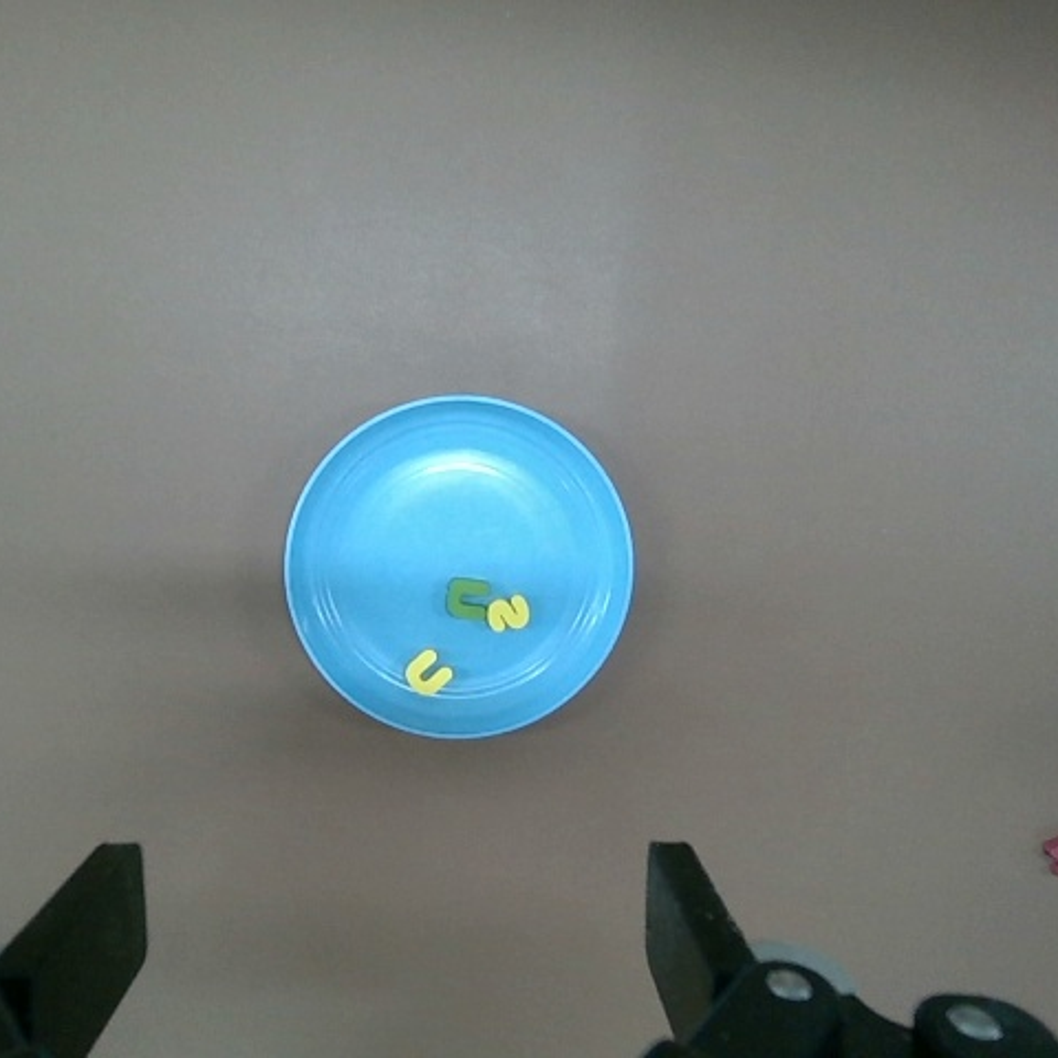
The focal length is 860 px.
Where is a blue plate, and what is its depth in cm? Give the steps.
Position in the image: (441, 490)
Edge pixels: (285, 567), (631, 567)
Span in the image = 631 − 285 = 346 px
Real span ≈ 19.7 cm
Depth = focal length × real span ÷ span in the image = 860 × 19.7 ÷ 346 = 49.0 cm
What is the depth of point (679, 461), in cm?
50.8
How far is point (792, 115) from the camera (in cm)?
48.5
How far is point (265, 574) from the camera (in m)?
0.51
